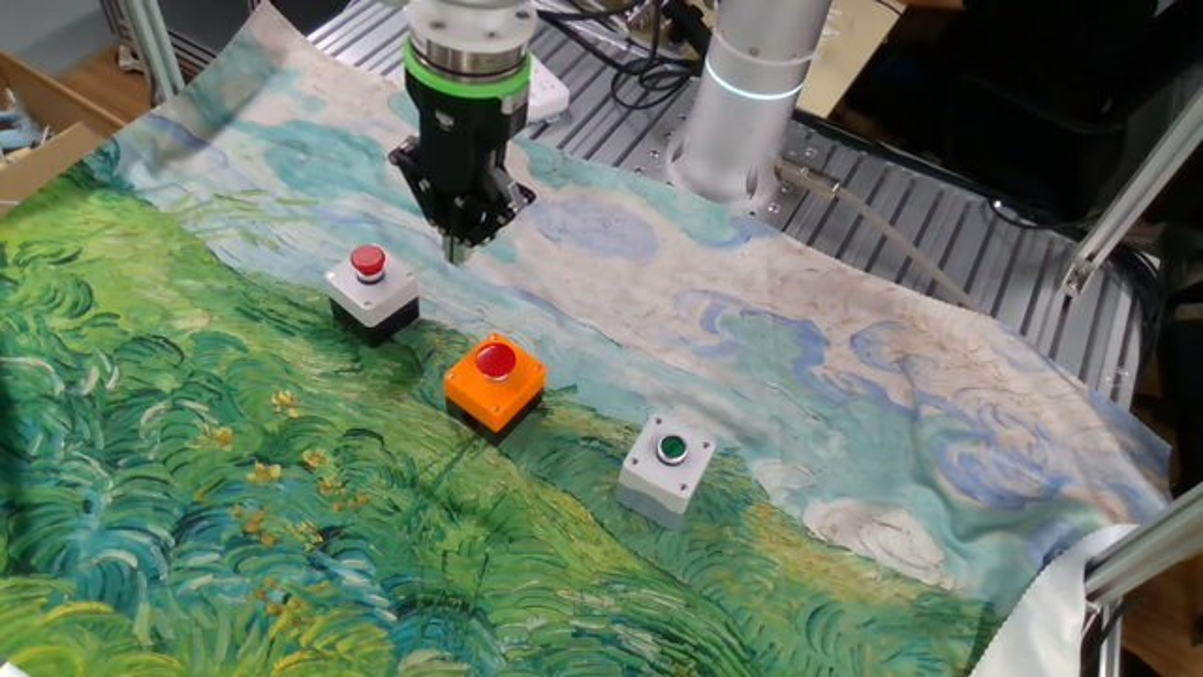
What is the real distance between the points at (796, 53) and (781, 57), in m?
0.018
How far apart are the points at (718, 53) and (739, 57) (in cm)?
3.4
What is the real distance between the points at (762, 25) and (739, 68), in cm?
6.2
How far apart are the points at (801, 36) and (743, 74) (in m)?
0.078
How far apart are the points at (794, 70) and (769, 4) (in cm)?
9.4
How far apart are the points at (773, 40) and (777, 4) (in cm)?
4.2
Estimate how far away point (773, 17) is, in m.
0.938
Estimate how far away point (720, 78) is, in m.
1.026
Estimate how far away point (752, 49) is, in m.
0.973
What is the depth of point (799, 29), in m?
0.948
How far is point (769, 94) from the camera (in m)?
1.016
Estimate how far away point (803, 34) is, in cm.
95.7
